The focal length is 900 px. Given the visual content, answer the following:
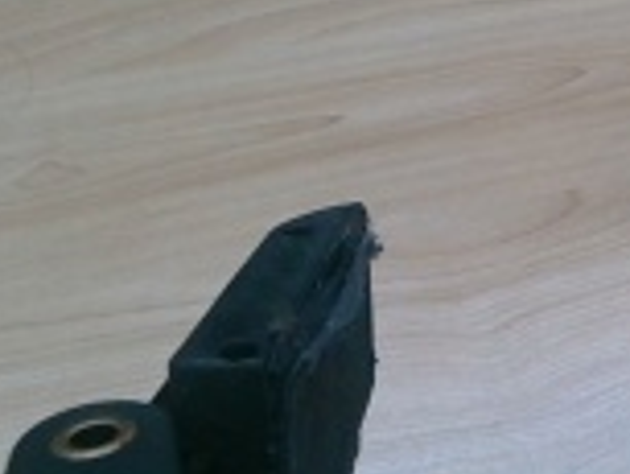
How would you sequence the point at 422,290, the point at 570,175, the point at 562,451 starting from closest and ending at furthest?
the point at 562,451, the point at 422,290, the point at 570,175

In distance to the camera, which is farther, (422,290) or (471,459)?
(422,290)

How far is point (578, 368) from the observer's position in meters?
0.265

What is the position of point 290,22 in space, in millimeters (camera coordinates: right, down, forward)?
(-9, -88, 376)

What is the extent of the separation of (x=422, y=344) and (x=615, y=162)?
0.338 ft

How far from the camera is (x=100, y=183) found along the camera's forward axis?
1.087 feet

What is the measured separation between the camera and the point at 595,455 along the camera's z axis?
9.75 inches

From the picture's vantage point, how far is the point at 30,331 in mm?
297

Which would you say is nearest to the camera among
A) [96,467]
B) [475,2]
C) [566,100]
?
[96,467]

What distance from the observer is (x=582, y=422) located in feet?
0.833

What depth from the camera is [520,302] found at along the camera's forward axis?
0.923 ft

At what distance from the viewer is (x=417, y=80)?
0.348 m

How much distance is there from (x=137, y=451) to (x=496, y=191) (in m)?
0.256

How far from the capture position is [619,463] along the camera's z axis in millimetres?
245

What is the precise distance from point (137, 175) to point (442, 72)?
12.0 cm

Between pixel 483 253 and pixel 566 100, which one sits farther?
pixel 566 100

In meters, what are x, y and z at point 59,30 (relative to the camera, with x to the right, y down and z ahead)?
(-0.098, -0.082, 0.384)

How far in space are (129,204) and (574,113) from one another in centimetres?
16.3

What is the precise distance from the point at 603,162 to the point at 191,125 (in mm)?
152

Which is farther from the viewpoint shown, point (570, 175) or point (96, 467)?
point (570, 175)

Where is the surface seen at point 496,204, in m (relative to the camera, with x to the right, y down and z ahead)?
(0.063, -0.011, 0.307)

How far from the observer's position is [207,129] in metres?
0.343

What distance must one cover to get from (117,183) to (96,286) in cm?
4.3
